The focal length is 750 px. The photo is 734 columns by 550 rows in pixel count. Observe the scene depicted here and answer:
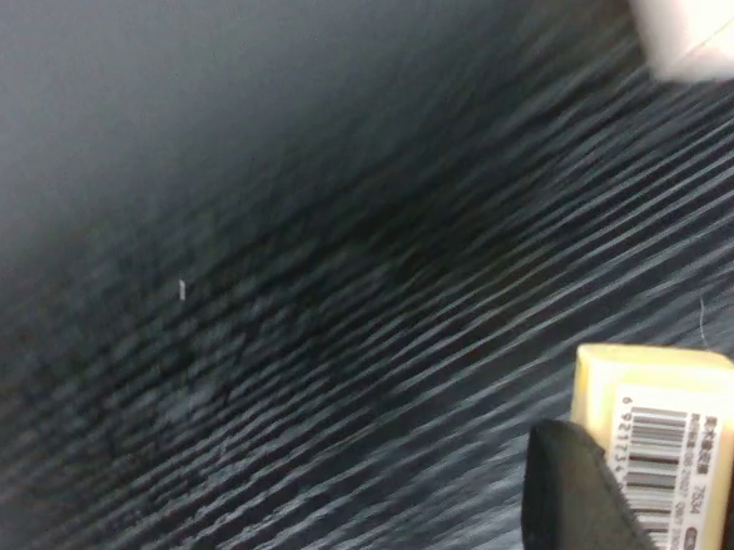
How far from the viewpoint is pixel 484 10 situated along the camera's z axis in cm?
17.0

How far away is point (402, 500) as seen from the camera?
18.2cm

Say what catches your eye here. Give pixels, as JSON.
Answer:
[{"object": "small cream-yellow barcode-labelled eraser", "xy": [661, 446]}]

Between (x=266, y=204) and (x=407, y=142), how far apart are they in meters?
0.036

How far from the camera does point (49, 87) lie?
179 mm

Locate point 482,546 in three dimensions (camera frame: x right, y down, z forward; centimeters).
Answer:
(2.8, 6.6, 18.2)

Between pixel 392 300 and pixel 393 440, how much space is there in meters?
0.034

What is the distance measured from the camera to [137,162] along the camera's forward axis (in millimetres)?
182

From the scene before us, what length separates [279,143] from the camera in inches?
6.96

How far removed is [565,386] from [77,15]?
0.462 feet

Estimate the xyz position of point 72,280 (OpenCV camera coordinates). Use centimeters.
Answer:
(-7.3, 0.1, 18.6)

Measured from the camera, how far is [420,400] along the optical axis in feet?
0.589

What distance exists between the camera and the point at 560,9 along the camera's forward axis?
0.169m

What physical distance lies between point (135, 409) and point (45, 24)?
93 millimetres

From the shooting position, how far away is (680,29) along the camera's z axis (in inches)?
6.28
